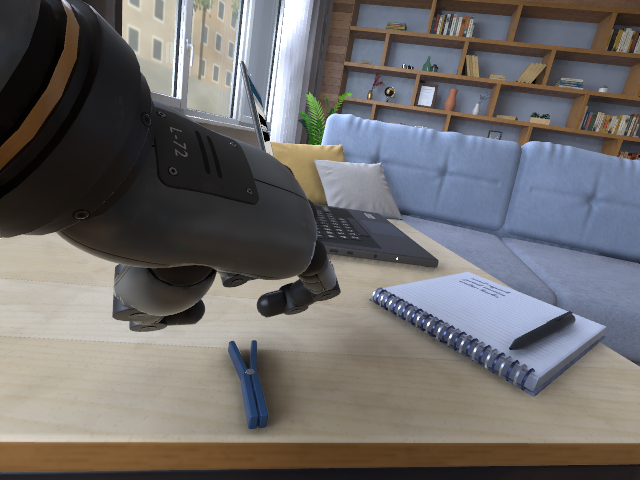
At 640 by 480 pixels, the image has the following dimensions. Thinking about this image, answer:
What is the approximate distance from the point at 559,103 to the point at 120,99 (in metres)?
5.231

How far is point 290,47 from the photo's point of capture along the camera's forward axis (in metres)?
3.410

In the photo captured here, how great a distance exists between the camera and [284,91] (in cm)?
344.9

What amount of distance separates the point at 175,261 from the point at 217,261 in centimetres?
1.5

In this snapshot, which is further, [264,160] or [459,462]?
[459,462]

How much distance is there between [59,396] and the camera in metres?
0.186

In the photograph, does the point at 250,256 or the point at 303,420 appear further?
the point at 303,420

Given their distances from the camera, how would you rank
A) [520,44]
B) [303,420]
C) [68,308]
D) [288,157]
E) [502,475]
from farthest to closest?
[520,44]
[288,157]
[68,308]
[502,475]
[303,420]

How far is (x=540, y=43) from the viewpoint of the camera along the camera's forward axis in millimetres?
4115

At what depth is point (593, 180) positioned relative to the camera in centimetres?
162.8

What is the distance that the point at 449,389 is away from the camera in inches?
9.77

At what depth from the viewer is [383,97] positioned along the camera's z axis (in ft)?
15.329

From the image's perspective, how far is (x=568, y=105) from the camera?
416.9 cm

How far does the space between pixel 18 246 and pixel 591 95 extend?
16.379 ft

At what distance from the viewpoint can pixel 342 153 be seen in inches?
73.26

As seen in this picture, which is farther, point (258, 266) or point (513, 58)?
point (513, 58)

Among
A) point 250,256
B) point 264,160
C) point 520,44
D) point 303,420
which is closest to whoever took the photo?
point 250,256

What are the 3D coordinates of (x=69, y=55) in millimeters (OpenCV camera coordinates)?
(-54, -40, 77)

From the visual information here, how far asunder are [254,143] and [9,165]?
3.568 m

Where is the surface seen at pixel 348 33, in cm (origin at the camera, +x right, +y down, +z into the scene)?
(34.4, -249.0, 432.2)

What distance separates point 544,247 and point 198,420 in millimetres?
1810

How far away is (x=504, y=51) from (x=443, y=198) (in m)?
3.438

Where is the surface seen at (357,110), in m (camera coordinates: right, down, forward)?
(0.501, -1.731, 4.790)
